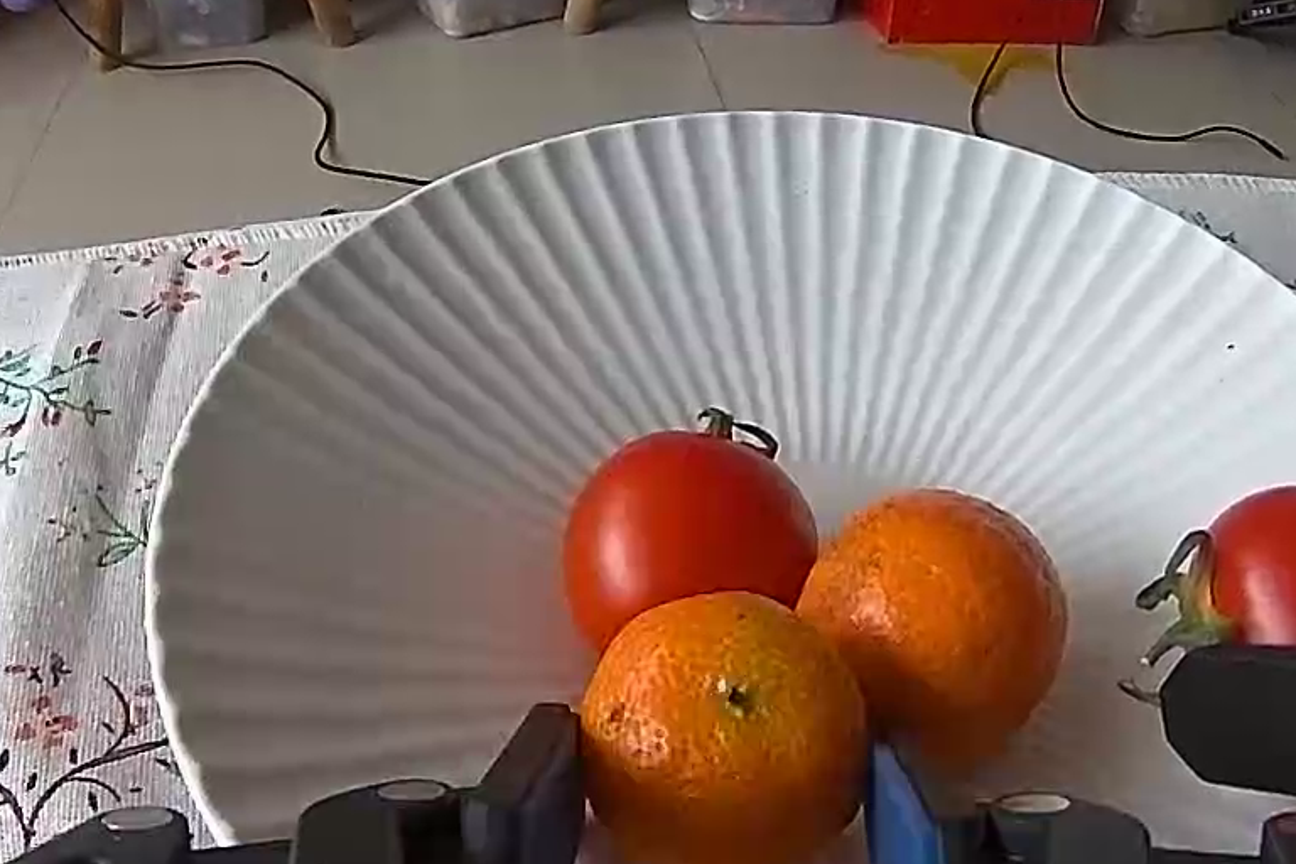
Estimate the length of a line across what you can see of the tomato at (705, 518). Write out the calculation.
Actual span ≈ 3.7 cm
Opposite edges: (561, 554), (802, 495)
Span in pixels = √((802 − 561)² + (554 − 495)²) = 248 px
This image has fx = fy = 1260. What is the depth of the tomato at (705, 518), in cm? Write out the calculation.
Distance = focal length × actual span ÷ span in pixels = 1260 × 3.7 ÷ 248 = 18.8 cm
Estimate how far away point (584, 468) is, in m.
0.220
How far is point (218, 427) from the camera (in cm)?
18.5
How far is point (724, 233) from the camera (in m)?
0.248
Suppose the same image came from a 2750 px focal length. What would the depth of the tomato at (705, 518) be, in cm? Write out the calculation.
Distance = focal length × actual span ÷ span in pixels = 2750 × 3.7 ÷ 248 = 41.0 cm
